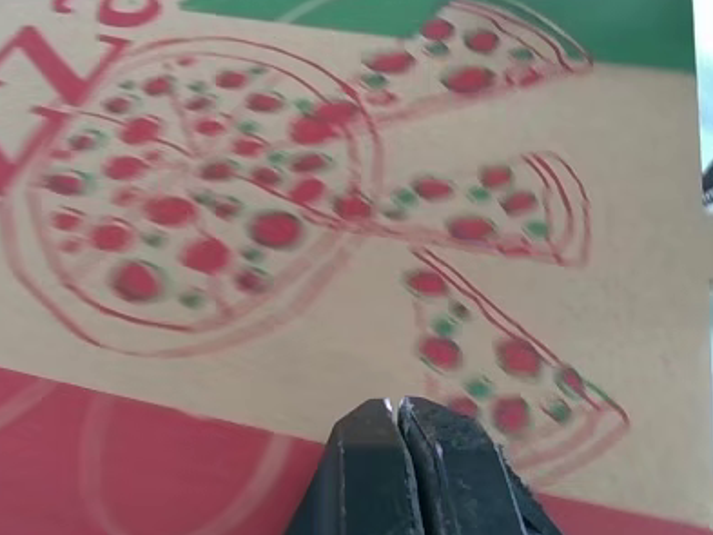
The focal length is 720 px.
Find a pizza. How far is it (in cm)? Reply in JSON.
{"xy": [487, 370], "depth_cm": 11.9}
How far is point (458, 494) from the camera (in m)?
0.069
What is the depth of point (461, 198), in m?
0.148
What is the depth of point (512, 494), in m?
0.071
